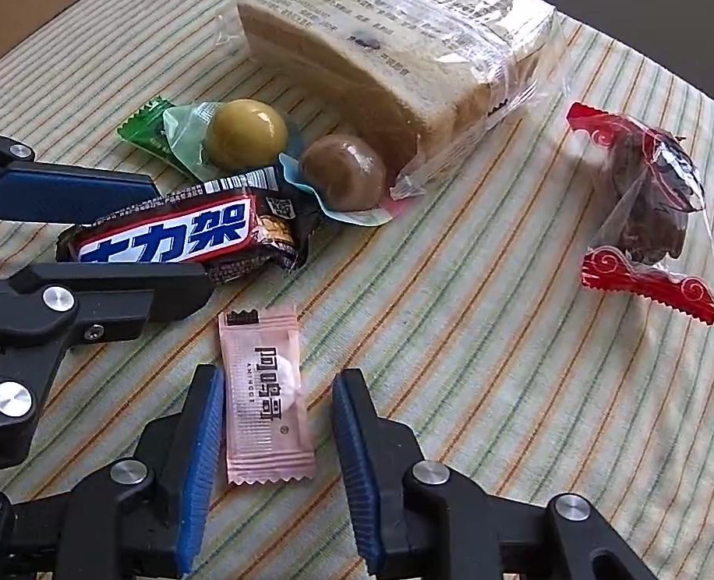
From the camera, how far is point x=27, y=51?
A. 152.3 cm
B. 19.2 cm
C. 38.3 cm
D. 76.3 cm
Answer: B. 19.2 cm
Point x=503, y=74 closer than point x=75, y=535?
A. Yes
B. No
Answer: B. No
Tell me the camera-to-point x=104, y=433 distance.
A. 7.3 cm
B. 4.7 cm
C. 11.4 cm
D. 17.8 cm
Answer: C. 11.4 cm
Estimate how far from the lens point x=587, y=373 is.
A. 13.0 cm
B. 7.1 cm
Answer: A. 13.0 cm
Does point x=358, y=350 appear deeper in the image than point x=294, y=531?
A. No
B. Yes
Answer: B. Yes
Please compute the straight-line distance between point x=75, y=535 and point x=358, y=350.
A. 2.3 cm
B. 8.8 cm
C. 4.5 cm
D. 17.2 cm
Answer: B. 8.8 cm
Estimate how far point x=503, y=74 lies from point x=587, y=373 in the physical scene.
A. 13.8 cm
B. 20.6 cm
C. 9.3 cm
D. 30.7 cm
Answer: C. 9.3 cm
